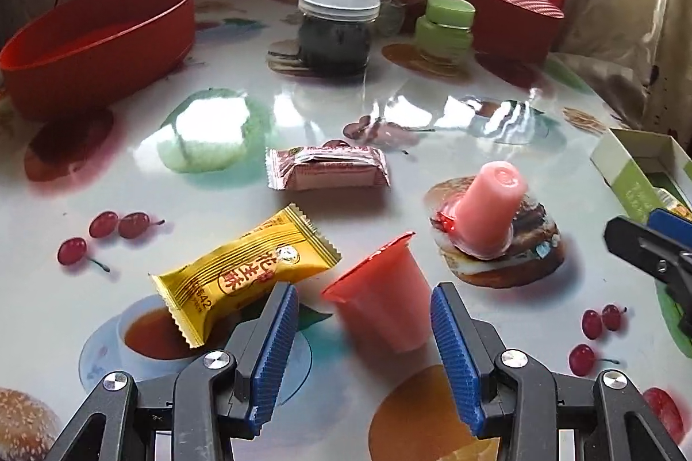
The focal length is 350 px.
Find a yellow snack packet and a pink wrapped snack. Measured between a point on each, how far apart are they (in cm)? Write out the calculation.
Yellow snack packet: pixel (249, 271), depth ~ 14.0 cm
Pink wrapped snack: pixel (327, 168), depth ~ 18.9 cm
Offset in the image plane ~ 5.4 cm
Depth offset = 18.9 - 14.0 = 4.9 cm
Total distance = sqrt(offset in the image plane**2 + depth offset**2) = sqrt(5.4**2 + 4.9**2) = 7.3 cm
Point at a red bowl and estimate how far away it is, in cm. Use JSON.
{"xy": [100, 46], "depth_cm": 18.4}
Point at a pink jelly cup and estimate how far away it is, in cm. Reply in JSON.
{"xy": [381, 299], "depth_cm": 13.2}
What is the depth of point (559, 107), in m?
0.329
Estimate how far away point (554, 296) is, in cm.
17.6
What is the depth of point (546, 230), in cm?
20.7
